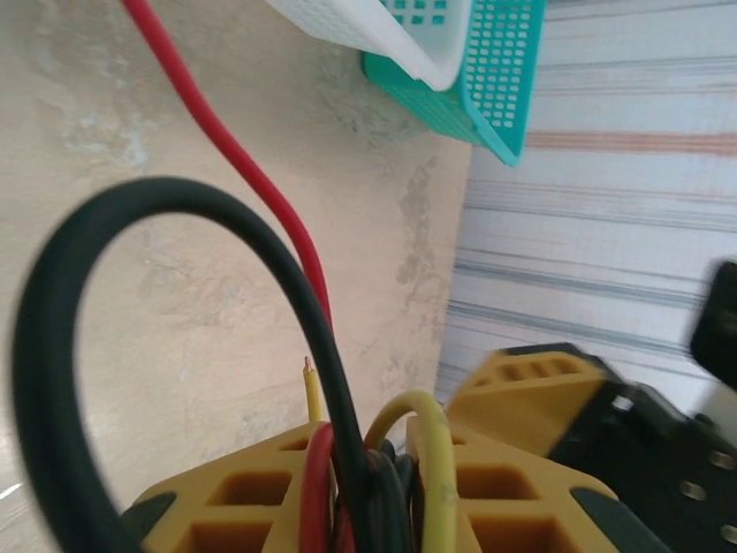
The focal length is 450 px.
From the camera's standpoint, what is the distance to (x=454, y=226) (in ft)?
2.307

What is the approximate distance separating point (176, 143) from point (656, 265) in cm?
68.6

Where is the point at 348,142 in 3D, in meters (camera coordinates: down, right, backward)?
(-0.116, -0.014, -0.397)

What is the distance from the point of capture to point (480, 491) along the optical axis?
0.072 m

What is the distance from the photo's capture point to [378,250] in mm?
482

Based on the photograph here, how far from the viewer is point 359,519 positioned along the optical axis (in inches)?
2.70

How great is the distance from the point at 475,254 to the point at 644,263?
256 mm

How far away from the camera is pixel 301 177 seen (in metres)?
0.347

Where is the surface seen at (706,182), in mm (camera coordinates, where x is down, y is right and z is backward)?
(-130, 490, -635)

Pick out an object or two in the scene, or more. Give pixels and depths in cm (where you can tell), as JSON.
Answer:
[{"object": "white basket", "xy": [380, 29], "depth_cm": 21.3}, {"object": "red strand", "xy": [230, 151]}]

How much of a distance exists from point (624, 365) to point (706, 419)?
0.601 meters

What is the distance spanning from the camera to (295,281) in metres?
0.069

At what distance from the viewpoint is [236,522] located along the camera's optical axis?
5.9 cm

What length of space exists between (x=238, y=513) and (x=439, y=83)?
281 millimetres

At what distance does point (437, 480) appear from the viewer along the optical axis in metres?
0.061

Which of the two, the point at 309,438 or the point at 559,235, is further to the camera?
the point at 559,235

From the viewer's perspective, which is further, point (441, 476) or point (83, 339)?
point (83, 339)

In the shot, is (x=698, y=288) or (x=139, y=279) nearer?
(x=139, y=279)
